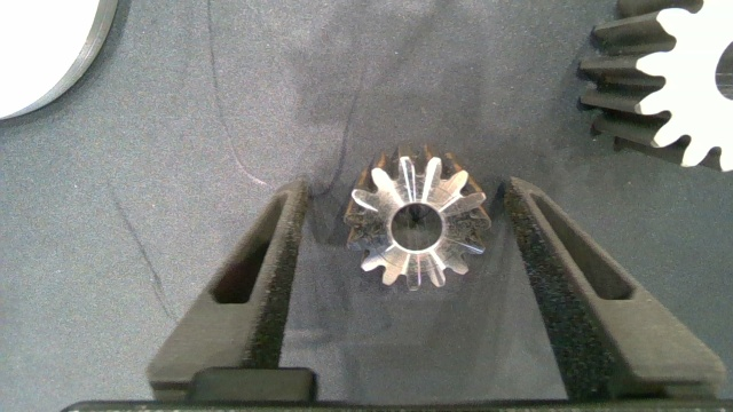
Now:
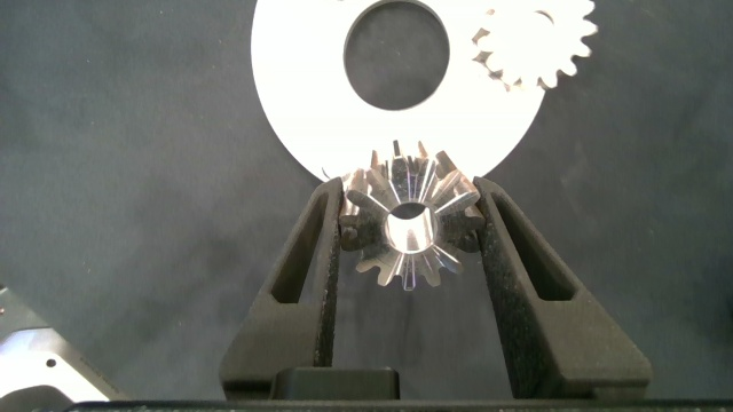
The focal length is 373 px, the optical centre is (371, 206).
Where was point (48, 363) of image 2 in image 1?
out of view
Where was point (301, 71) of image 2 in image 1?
out of view
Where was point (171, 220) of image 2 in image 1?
out of view
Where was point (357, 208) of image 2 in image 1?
moved
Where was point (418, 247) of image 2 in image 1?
moved
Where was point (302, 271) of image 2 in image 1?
on the gripper
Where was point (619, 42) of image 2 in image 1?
out of view
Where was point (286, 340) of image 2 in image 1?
on the gripper
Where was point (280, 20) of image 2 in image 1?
out of view
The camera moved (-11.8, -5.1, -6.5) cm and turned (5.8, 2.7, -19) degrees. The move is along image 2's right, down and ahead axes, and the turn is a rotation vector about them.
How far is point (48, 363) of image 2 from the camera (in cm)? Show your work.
Same point in image 1: out of view, so can't triangulate
Estimated depth ≈ 29.0 cm
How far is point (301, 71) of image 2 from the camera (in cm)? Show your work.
Same point in image 1: out of view, so can't triangulate
Estimated depth ≈ 17.9 cm
